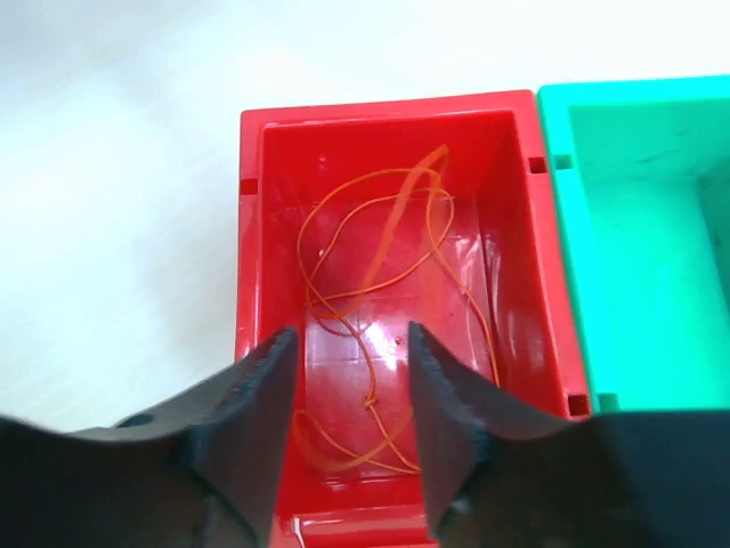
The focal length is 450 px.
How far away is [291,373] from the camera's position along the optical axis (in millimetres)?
130

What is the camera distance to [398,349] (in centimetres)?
22.9

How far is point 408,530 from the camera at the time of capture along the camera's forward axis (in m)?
0.17

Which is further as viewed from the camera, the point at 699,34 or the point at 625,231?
the point at 699,34

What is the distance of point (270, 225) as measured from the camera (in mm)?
183

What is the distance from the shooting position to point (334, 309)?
0.774 feet

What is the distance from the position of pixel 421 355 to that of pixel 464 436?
51mm

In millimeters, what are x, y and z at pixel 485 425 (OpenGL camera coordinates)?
(18, -23, -68)

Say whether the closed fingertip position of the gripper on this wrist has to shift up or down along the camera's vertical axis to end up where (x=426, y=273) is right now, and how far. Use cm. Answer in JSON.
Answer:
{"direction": "up", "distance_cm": 2.1}

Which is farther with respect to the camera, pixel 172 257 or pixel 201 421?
pixel 172 257

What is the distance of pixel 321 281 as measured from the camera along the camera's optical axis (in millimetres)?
240

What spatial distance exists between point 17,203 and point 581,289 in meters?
0.31

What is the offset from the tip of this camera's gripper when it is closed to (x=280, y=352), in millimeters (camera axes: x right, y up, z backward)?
(-17, 0, 32)

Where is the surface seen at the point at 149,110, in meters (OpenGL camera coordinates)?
(-0.136, 0.104, -0.279)

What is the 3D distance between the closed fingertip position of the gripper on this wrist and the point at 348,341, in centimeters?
8.3

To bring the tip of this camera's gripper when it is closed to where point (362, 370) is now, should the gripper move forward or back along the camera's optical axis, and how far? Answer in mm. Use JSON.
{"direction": "forward", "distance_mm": 78}

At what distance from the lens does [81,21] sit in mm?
301

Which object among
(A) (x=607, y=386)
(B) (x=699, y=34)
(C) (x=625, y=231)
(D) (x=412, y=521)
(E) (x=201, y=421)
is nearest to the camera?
(E) (x=201, y=421)

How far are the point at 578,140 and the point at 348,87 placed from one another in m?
0.14

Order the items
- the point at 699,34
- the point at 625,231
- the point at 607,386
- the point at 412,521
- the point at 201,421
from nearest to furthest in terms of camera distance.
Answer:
the point at 201,421 < the point at 607,386 < the point at 412,521 < the point at 625,231 < the point at 699,34

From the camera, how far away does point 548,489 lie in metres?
0.04

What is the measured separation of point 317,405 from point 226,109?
18.6 centimetres

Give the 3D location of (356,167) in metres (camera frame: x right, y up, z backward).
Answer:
(-0.005, 0.052, -0.214)

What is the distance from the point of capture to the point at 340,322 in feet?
0.77

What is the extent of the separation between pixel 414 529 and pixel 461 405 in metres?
0.12

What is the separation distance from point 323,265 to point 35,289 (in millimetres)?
164
